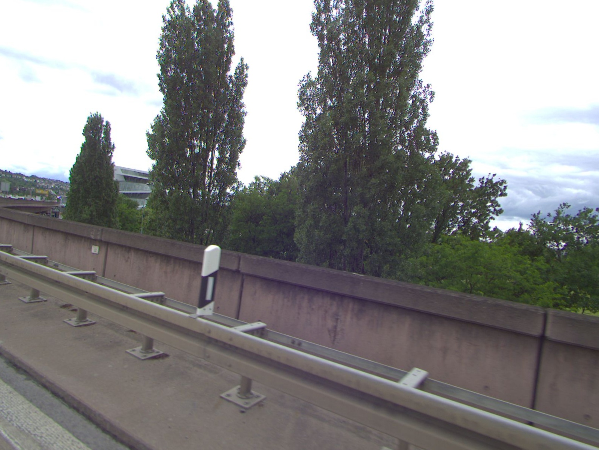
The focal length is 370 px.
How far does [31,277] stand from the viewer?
4.58 meters

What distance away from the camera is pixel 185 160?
67.5 ft

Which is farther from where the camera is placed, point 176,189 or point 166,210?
point 166,210

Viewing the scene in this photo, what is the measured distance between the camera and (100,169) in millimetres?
53591

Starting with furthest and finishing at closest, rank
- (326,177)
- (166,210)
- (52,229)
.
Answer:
1. (166,210)
2. (326,177)
3. (52,229)

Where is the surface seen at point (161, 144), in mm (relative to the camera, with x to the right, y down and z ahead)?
(-7610, -4246, 20419)

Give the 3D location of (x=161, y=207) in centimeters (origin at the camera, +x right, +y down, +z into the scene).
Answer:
(-790, -93, 2107)

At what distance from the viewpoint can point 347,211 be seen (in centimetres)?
1602

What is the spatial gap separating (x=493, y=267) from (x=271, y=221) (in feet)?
57.1

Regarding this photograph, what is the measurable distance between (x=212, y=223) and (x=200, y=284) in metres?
17.3

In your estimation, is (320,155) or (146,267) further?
(320,155)

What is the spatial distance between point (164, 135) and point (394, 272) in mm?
14423

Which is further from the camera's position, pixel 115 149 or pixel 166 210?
pixel 115 149

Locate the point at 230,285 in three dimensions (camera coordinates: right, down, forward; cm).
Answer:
(-86, 72, 454)

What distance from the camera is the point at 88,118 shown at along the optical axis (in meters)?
53.0

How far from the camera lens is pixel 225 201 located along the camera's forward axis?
22227 mm

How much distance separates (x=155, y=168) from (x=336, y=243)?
1320cm

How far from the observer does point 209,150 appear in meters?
21.6

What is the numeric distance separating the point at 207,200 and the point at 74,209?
128 ft

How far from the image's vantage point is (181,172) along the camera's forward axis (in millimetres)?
20506

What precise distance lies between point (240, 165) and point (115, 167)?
3984cm

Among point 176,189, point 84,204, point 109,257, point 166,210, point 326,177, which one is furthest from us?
point 84,204

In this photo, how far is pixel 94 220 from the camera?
171 ft
